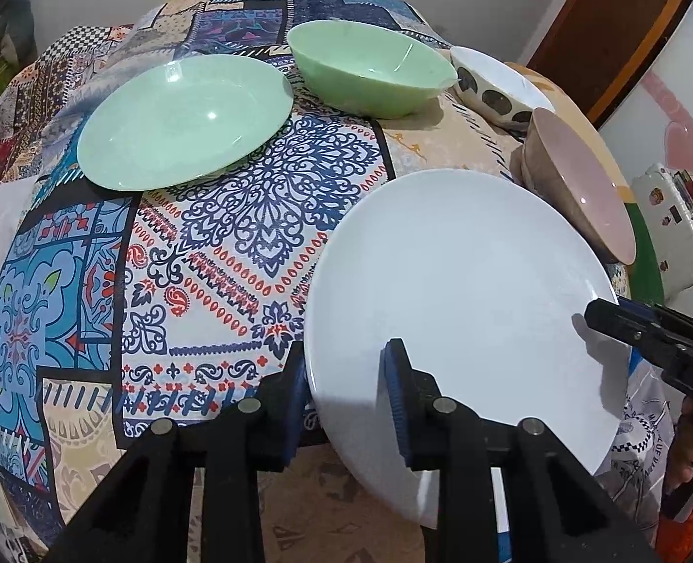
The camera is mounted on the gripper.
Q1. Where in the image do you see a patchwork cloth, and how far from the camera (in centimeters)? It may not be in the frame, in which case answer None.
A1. x=233, y=252, 15 centimetres

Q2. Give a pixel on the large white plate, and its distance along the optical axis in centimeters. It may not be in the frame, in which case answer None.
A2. x=457, y=290, 15 centimetres

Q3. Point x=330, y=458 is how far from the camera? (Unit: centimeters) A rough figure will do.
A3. approx. 12 centimetres

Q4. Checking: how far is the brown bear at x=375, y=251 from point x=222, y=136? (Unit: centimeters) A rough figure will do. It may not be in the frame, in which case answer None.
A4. None

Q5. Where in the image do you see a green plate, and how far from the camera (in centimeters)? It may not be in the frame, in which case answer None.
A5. x=179, y=119, 19 centimetres

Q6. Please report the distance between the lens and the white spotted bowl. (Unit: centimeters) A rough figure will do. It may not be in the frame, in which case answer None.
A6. approx. 22 centimetres

